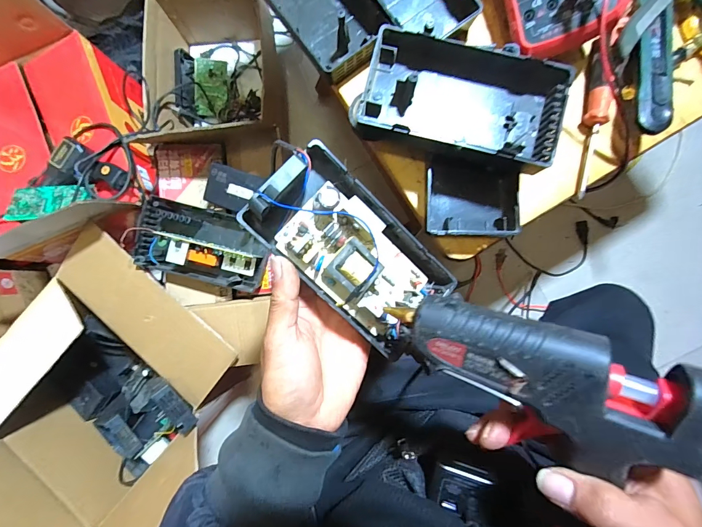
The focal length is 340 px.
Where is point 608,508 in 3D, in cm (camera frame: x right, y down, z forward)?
(14.3, 13.6, 19.1)

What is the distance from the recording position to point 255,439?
251mm

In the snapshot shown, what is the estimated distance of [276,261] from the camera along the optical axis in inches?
9.83

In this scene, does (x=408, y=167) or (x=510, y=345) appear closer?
(x=510, y=345)

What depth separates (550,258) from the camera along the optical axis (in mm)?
901

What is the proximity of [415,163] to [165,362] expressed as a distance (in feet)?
1.81

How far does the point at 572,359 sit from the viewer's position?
182 millimetres

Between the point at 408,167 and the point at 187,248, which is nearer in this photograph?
the point at 408,167

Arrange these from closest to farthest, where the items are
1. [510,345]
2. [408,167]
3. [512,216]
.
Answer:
1. [510,345]
2. [512,216]
3. [408,167]

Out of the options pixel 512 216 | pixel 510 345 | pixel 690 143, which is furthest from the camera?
pixel 690 143

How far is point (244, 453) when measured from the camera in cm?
25.1

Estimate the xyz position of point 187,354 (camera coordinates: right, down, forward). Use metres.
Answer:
(-0.289, 0.161, 0.606)

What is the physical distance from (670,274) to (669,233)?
0.324 ft

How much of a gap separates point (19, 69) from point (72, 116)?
5.02 inches

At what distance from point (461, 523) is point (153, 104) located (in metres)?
0.91

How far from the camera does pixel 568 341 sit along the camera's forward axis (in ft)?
0.61

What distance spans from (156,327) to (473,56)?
62.6 centimetres

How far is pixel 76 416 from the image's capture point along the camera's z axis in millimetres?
750

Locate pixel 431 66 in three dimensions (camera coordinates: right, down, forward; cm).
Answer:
(7.5, -18.3, 31.9)

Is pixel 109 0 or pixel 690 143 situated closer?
pixel 690 143

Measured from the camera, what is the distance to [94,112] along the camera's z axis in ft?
2.24

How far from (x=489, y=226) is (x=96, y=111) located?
30.58 inches

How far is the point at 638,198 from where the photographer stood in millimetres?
843
